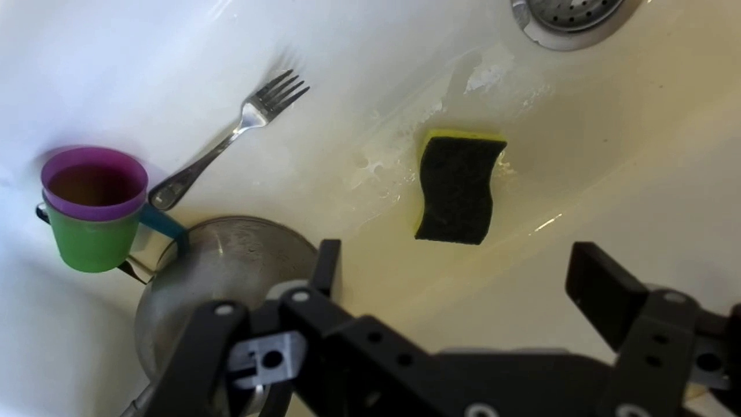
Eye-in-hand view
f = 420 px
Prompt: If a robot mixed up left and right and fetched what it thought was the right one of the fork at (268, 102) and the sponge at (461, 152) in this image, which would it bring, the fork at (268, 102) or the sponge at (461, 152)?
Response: the fork

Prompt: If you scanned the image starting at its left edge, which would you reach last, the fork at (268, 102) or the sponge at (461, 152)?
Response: the sponge

